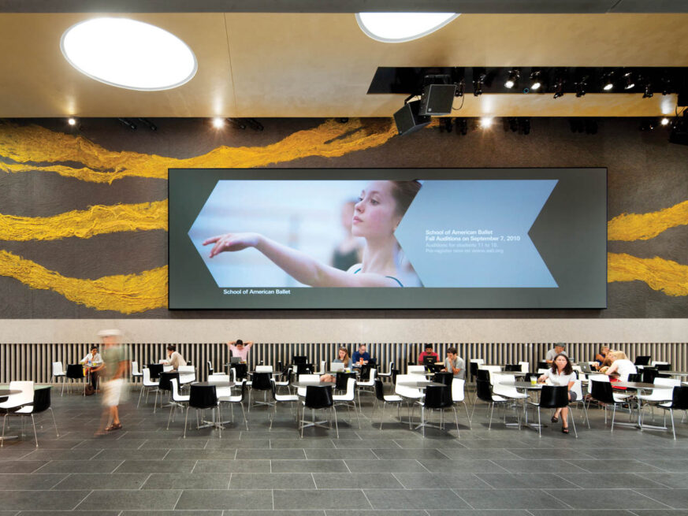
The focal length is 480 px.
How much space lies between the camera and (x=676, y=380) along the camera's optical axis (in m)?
7.80

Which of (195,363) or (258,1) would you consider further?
(195,363)

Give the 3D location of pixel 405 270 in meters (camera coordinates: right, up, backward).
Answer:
(1.52, -0.31, -11.84)

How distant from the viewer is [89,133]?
462 inches

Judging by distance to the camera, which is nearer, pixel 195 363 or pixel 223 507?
pixel 223 507

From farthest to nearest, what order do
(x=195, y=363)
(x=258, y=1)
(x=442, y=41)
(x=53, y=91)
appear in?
(x=195, y=363), (x=53, y=91), (x=442, y=41), (x=258, y=1)

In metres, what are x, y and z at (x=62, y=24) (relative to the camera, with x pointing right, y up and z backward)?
(-4.40, 3.64, -7.35)

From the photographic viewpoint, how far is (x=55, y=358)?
11.4m

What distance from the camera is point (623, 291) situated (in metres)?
12.2

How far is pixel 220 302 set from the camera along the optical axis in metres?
11.6

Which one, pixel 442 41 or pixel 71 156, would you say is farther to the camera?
pixel 71 156

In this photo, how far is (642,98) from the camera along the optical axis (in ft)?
35.1

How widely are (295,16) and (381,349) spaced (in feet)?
25.3

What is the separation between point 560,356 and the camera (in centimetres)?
748

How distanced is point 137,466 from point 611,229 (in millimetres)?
11821

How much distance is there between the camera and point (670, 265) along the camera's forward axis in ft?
40.2

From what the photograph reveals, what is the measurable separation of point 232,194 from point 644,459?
31.4ft

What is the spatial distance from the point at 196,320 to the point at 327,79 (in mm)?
6436

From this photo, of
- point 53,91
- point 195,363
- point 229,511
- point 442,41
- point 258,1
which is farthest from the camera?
point 195,363

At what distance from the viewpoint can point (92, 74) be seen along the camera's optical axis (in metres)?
9.11

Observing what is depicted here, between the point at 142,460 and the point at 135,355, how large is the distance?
21.0 feet

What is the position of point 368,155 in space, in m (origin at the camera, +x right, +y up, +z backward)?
(0.61, 2.58, -12.01)

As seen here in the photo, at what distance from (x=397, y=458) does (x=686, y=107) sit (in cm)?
1064
